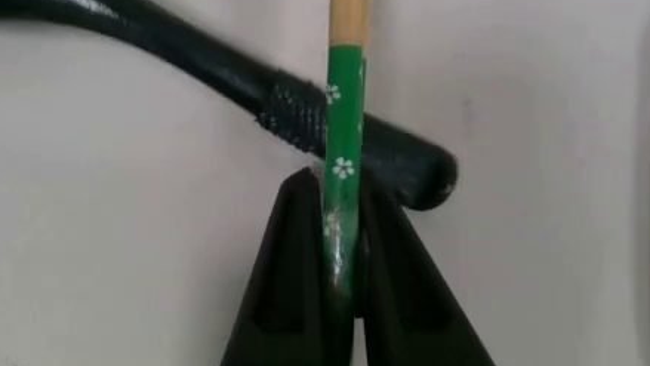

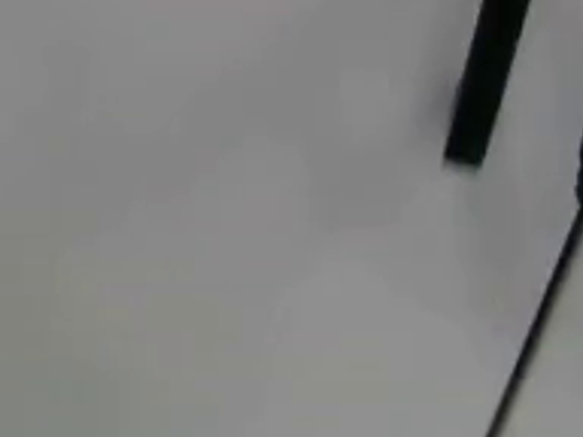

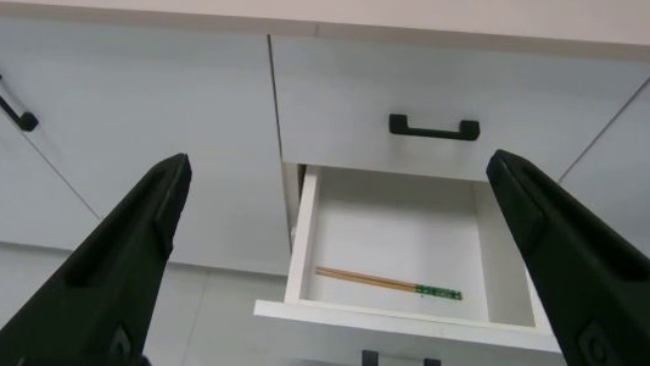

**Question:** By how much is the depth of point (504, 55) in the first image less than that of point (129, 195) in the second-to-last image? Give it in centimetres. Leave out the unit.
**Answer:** 20.2

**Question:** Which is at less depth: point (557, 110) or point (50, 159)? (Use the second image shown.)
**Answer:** point (557, 110)

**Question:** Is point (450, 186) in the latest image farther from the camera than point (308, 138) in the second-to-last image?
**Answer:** yes

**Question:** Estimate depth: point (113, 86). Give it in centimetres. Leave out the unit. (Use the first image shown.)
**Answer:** 15.0

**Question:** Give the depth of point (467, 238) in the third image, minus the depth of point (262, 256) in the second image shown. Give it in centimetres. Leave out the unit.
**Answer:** 37.6

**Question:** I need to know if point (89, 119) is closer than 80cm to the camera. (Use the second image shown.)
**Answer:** yes

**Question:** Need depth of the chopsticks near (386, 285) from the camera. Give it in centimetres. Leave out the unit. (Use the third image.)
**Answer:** 69.4

